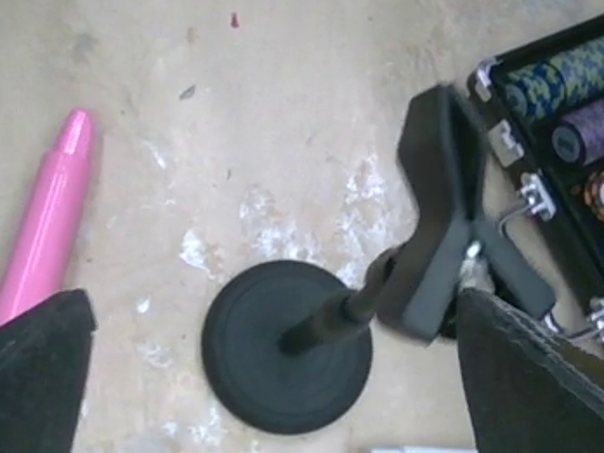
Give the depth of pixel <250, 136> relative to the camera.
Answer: Estimated at 52.0 centimetres.
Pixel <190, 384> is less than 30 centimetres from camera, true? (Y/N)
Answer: N
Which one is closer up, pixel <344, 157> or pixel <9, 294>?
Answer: Pixel <9, 294>, I think.
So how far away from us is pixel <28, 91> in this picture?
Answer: Approximately 49.1 centimetres.
